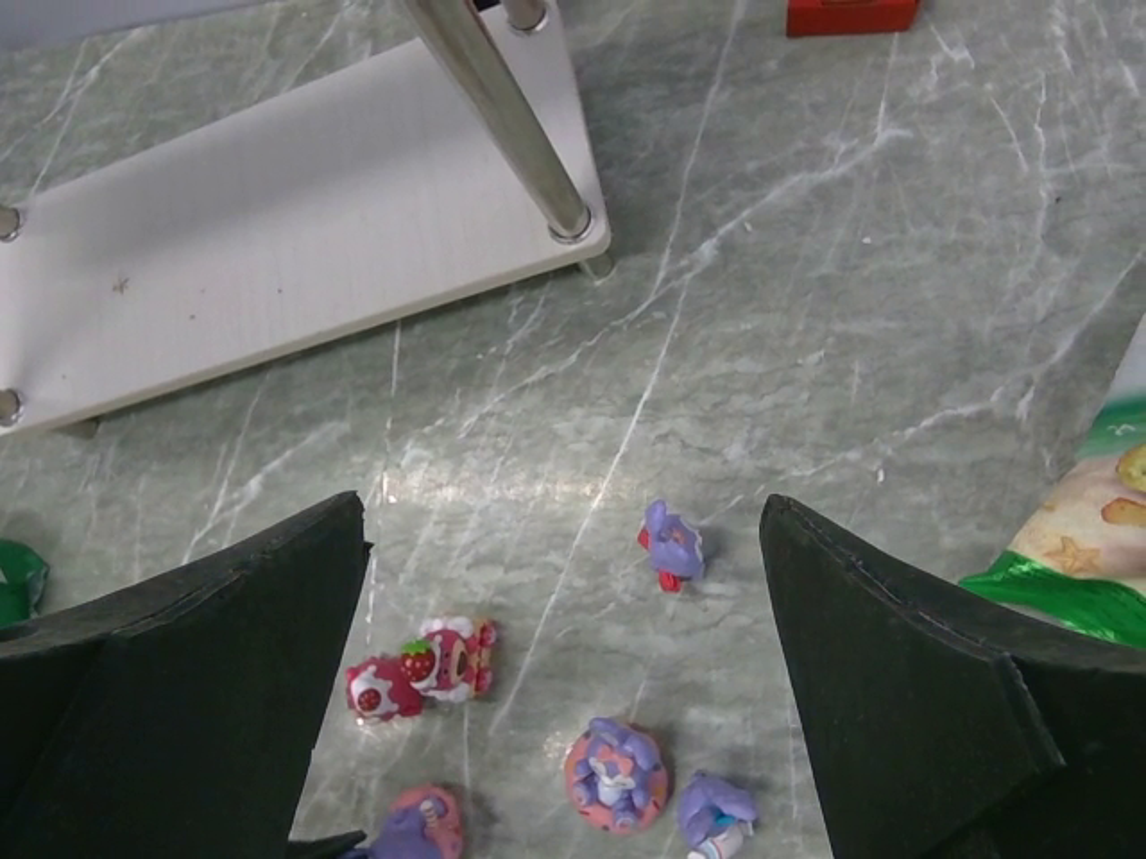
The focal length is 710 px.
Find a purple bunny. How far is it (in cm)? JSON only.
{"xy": [670, 541], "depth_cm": 39.2}
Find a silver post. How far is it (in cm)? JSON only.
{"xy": [448, 43], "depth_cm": 27.3}
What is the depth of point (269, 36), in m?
0.629
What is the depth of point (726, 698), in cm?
42.4
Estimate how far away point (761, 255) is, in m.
0.470
